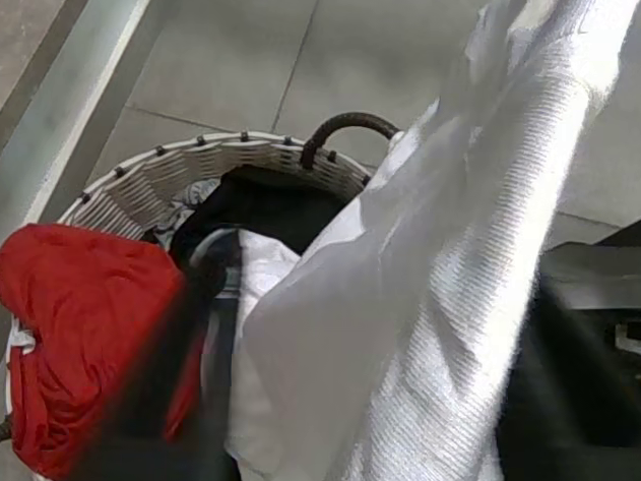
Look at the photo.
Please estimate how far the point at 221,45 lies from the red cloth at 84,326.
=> 74 cm.
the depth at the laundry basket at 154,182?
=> 61 cm.
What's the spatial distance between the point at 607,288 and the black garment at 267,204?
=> 36 cm.
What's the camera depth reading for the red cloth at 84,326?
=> 49 cm.
